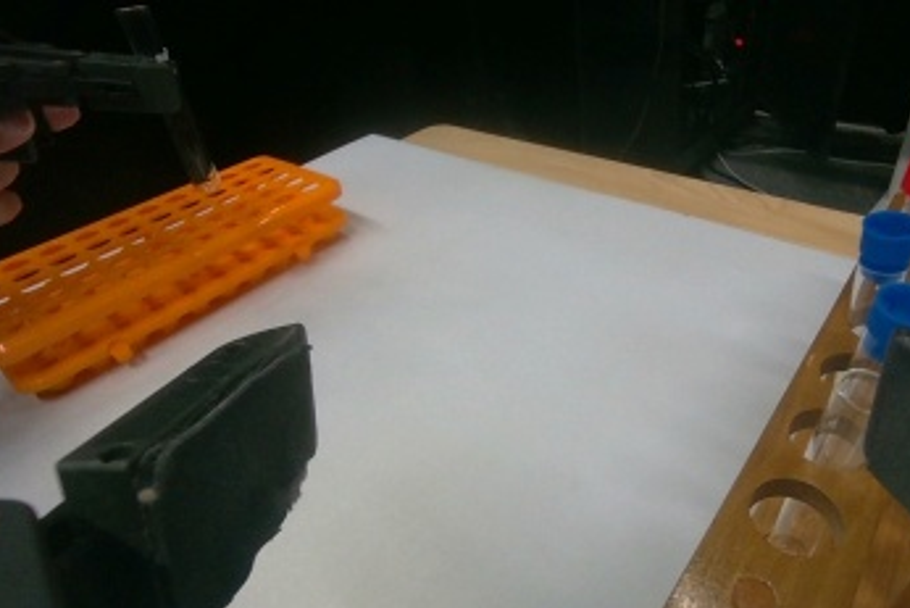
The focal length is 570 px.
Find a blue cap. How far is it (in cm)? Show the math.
Location: (892, 227)
Endpoints: (891, 211), (891, 272)
Apparent span = 272 - 211 = 61 px
True span ≈ 2.0 cm
Distance = focal length · true span / apparent span = 570 · 2.0 / 61 = 18.7 cm
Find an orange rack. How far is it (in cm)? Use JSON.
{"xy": [90, 296], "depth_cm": 35.1}
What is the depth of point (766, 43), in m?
1.86
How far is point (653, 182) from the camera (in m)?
0.53
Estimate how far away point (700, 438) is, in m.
0.28
